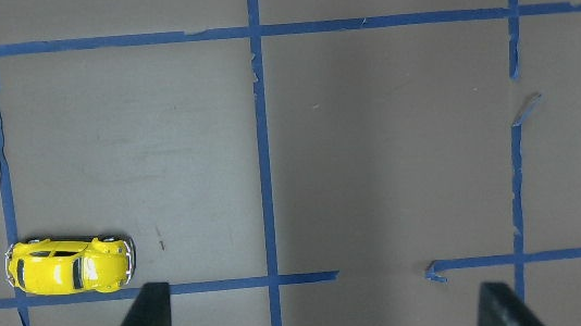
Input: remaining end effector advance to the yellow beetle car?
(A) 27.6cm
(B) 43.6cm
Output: A
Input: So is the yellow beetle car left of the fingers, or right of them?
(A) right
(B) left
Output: B
